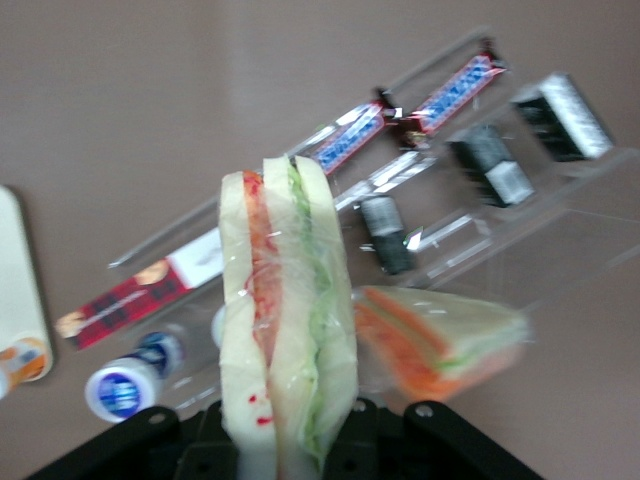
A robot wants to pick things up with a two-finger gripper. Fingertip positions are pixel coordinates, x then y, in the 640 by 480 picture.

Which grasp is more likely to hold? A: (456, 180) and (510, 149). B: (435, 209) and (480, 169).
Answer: A

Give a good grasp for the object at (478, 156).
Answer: [[450, 173], [521, 165]]

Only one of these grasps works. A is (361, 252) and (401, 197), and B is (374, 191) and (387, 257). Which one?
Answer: A

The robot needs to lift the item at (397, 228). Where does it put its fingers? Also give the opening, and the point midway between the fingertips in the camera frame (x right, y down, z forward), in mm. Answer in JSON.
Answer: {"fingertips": [[357, 242], [409, 220]], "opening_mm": 53, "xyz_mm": [56, -9, 368]}

